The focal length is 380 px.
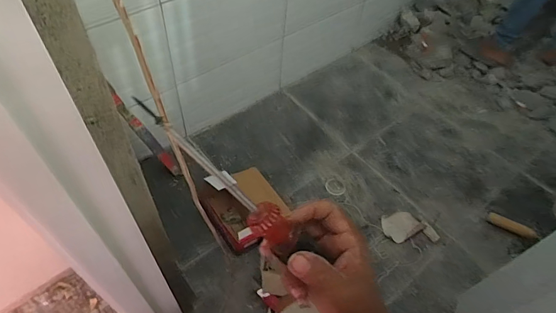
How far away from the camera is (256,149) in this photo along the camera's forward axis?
1191 mm

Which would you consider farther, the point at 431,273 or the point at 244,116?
the point at 244,116

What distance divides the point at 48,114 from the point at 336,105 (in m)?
1.184

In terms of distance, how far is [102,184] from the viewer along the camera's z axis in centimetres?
36.2

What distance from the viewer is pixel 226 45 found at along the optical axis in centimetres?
112.4

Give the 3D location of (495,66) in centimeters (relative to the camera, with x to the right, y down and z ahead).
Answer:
(89.6, -37.2, 155.3)

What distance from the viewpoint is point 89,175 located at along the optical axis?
1.124ft

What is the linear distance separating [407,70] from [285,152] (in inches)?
27.68

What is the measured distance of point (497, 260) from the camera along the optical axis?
1026mm

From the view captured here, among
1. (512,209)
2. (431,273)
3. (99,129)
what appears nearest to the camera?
(99,129)

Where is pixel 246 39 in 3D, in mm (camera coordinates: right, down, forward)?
(-96, -354, 1137)

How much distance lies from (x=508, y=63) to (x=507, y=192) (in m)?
0.639

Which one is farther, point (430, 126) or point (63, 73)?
point (430, 126)

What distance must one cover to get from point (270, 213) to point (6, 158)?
0.625 ft

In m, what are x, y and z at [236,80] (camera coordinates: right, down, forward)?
(-0.132, -0.242, 1.203)

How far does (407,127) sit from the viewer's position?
1.292m

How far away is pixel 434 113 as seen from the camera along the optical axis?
140.9 centimetres

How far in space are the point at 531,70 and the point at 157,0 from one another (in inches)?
60.50

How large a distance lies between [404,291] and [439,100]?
816mm

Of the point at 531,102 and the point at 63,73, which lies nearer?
the point at 63,73

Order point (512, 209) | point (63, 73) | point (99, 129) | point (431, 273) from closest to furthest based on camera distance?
point (63, 73) → point (99, 129) → point (431, 273) → point (512, 209)

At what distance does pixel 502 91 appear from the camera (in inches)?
59.43

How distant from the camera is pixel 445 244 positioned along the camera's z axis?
3.505ft
